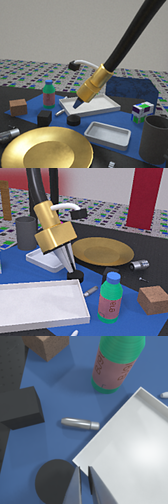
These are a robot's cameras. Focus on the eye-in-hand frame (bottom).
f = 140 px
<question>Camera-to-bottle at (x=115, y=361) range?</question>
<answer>It's about 16.3 cm away.</answer>
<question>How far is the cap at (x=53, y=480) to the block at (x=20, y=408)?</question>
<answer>Close to 9.8 cm.</answer>
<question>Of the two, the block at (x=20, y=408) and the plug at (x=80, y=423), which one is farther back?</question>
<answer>The plug is the more distant one.</answer>
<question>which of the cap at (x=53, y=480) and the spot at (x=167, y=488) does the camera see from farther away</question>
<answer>It's the spot at (x=167, y=488).</answer>
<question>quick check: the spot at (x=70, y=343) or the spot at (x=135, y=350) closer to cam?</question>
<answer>The spot at (x=135, y=350), it seems.</answer>
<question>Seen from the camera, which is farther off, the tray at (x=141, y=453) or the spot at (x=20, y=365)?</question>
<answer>the spot at (x=20, y=365)</answer>
